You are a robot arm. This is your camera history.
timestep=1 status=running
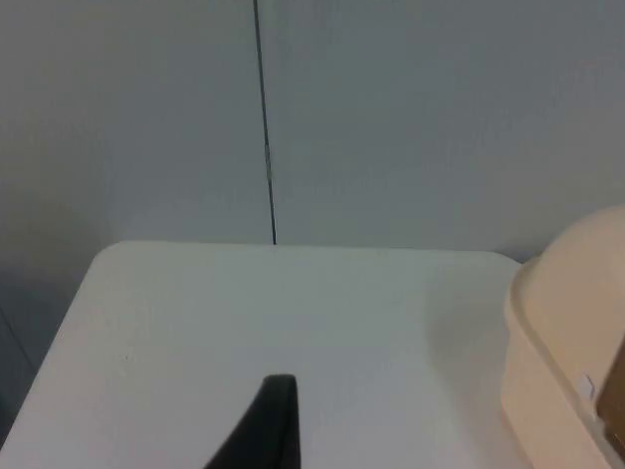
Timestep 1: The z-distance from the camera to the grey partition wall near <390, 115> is 62.1 centimetres.
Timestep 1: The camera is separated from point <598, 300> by 41.0 centimetres.
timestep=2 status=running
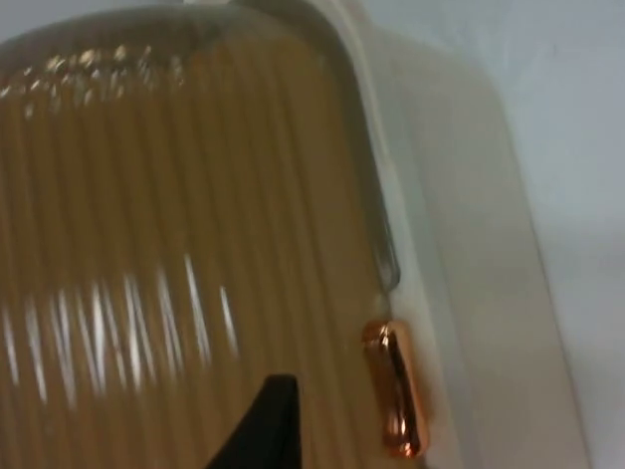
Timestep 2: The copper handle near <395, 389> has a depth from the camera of 19.6 centimetres.
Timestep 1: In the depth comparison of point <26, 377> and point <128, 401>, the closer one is point <128, 401>.
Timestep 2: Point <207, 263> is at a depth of 20.3 centimetres.
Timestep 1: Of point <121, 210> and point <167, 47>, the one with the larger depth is point <121, 210>.
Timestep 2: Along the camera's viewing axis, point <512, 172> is 30.5 centimetres out.
